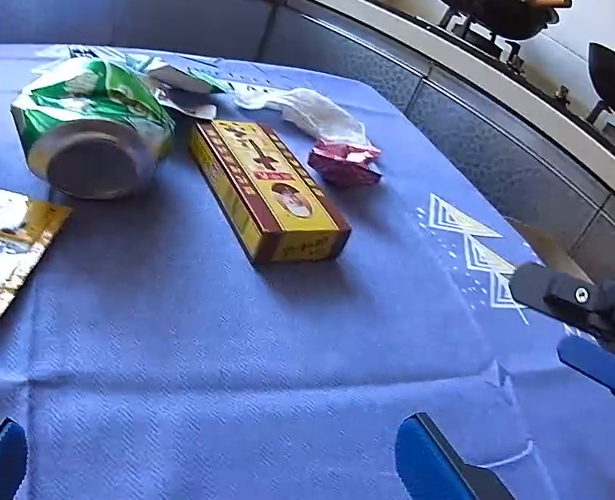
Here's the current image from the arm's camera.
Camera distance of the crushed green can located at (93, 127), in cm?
20.0 centimeters
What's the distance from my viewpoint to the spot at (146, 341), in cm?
18.6 centimeters
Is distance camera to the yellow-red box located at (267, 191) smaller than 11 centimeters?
no
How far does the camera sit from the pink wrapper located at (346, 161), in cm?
33.8 centimeters
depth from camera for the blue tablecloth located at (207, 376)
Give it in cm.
18.6 centimeters
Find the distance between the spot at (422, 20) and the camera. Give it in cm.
90.0 centimeters
